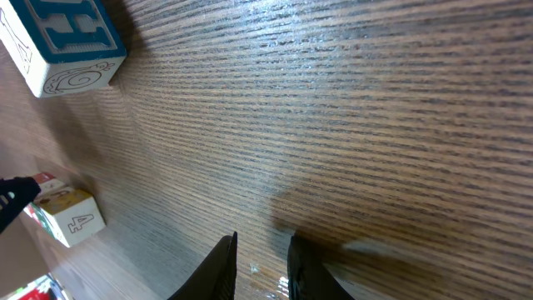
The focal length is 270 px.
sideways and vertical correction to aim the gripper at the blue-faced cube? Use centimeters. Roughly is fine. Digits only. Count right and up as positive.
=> -7, 7
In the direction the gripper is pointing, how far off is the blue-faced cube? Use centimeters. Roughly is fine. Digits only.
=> 3
